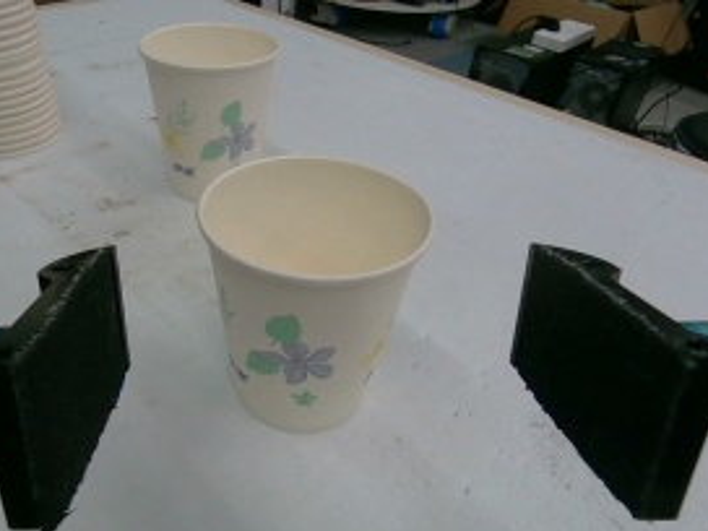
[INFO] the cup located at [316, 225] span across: 0.061 m
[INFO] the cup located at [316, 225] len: 0.093 m
